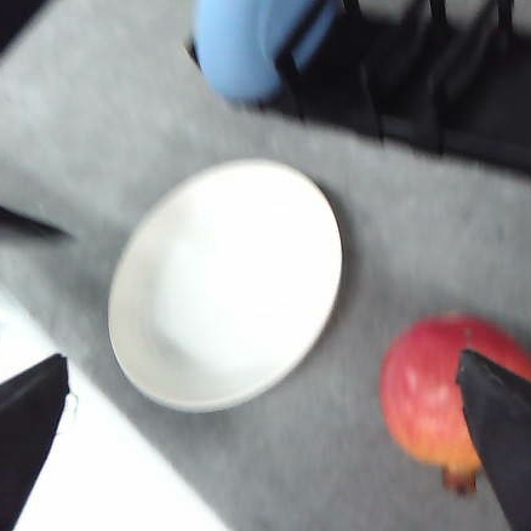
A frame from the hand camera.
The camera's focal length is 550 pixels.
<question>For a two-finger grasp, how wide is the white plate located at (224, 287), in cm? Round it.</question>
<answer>20 cm</answer>
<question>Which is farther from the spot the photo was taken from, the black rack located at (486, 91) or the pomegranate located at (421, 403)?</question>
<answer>the black rack</answer>
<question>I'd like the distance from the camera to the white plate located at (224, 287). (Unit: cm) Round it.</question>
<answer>43 cm</answer>
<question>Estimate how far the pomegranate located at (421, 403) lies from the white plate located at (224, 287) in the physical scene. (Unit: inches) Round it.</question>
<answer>8 in</answer>
